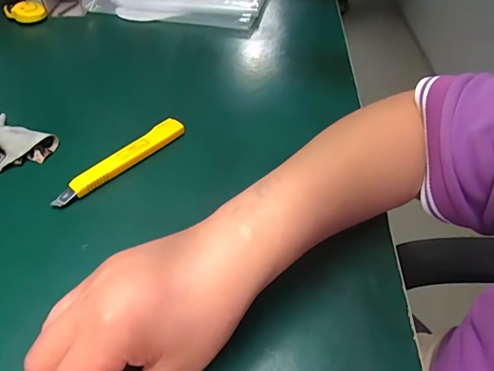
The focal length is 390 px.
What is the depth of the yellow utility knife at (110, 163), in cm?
34.3
